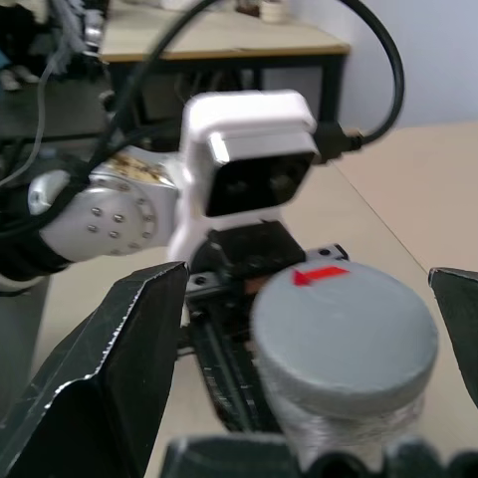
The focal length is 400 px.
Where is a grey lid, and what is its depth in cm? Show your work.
Position in the image: (347, 343)
Endpoints: (253, 332), (436, 346)
Apparent size = sqrt((436 - 253)**2 + (346 - 332)**2) = 184 px
Actual size ~ 4.5 cm
Depth = focal length * actual size / apparent size = 400 * 4.5 / 184 = 9.8 cm
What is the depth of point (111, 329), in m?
0.07
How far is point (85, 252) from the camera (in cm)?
24.3
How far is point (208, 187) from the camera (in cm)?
14.9
